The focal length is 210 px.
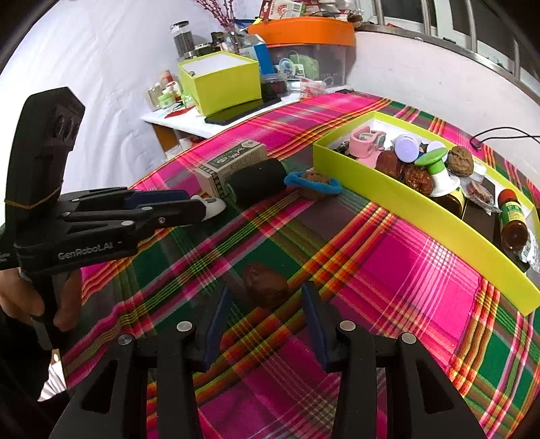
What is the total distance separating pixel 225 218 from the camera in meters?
0.184

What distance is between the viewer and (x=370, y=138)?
0.161 m

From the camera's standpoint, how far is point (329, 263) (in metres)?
0.140

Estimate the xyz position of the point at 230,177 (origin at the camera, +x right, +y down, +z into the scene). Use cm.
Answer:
(-3.3, -4.7, 17.5)

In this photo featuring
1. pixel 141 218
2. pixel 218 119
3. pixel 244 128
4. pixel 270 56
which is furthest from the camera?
pixel 270 56

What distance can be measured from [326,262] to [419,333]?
0.084 m

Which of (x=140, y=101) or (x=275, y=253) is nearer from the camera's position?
(x=275, y=253)

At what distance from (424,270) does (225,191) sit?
185 mm

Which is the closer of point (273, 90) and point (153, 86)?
point (273, 90)

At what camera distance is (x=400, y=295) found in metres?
0.114

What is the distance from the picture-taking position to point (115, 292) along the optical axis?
15.0cm

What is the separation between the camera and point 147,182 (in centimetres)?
26.1

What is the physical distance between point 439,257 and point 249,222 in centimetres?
16.3

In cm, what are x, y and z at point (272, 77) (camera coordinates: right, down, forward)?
(1.0, -36.6, 39.6)

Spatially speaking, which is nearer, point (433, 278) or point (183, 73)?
point (433, 278)

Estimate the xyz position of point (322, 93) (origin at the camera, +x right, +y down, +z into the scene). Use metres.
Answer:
(0.131, -0.338, 0.414)

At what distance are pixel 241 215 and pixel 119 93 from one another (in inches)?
37.47

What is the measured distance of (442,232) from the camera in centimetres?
12.2

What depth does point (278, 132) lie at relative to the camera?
0.284 meters

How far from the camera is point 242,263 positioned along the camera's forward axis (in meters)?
0.152

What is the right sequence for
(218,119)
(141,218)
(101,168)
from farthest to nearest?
1. (101,168)
2. (218,119)
3. (141,218)

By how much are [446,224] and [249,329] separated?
160mm

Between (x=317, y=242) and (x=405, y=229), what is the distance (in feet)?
0.256
